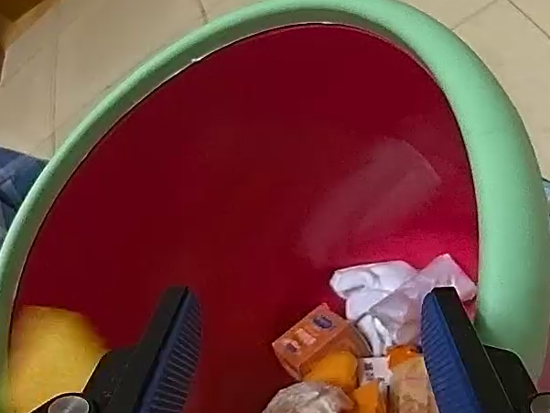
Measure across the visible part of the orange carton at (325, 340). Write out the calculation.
Actual size ≈ 5.4 cm
Opposite edges: (282, 365), (351, 325)
Size in the image = √((351 − 282)² + (365 − 325)²) = 80 px
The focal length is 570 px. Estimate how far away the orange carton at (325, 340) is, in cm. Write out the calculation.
Distance = focal length × actual size ÷ size in the image = 570 × 5.4 ÷ 80 = 38.5 cm
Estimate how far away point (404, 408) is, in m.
0.31
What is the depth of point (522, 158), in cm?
13.3
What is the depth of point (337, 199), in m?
0.35
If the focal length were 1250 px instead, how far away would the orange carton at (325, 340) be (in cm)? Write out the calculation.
Distance = focal length × actual size ÷ size in the image = 1250 × 5.4 ÷ 80 = 84.4 cm
